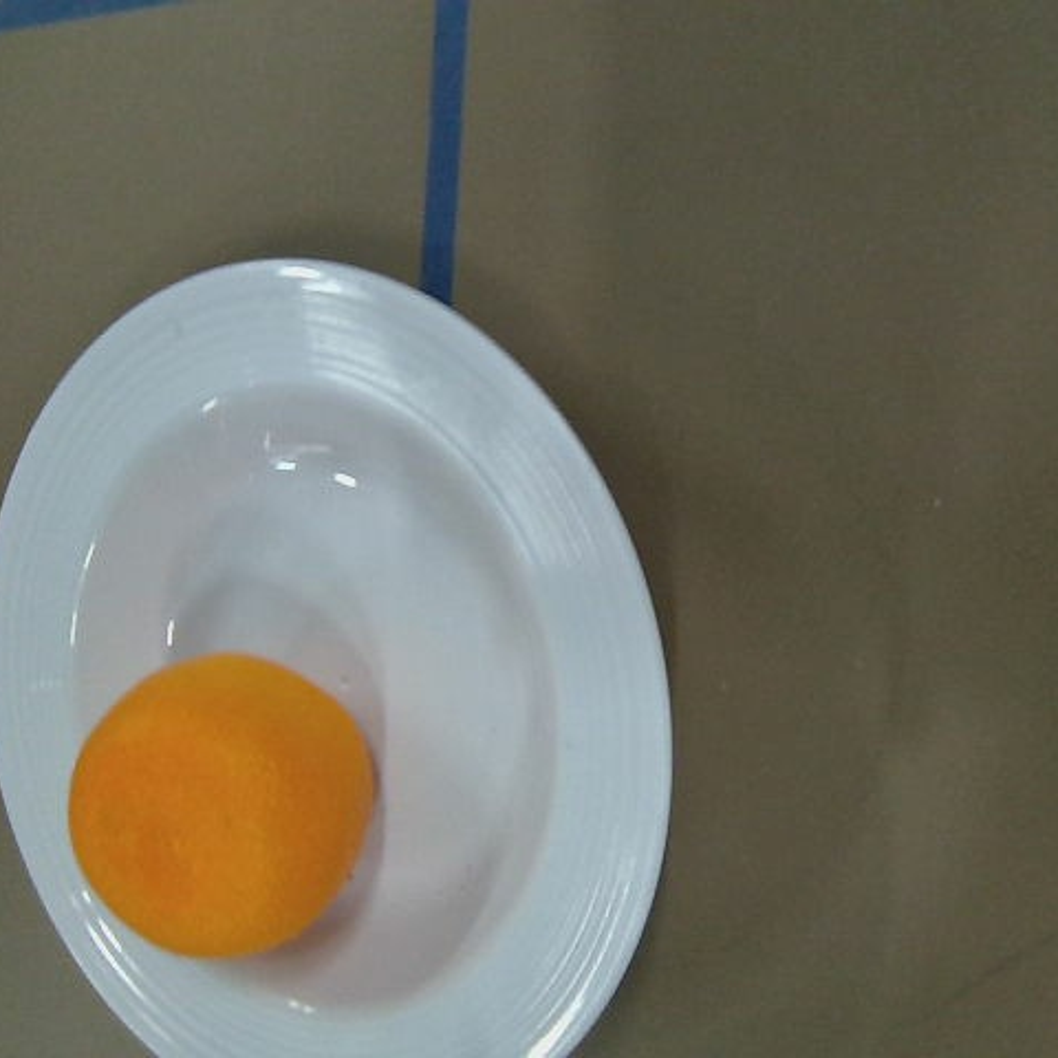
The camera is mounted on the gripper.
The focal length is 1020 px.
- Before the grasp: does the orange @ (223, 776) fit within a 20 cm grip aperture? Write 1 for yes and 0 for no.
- 1
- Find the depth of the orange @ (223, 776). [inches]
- I'd say 9.7 in.
